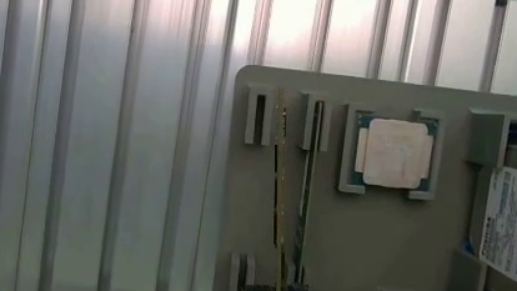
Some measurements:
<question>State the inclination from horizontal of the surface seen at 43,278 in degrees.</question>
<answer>0 degrees</answer>
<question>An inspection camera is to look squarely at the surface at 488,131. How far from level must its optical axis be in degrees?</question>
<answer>1 degree</answer>
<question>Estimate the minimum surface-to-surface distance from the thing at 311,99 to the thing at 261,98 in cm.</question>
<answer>1.7 centimeters</answer>
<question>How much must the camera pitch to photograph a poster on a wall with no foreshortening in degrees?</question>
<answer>85 degrees</answer>
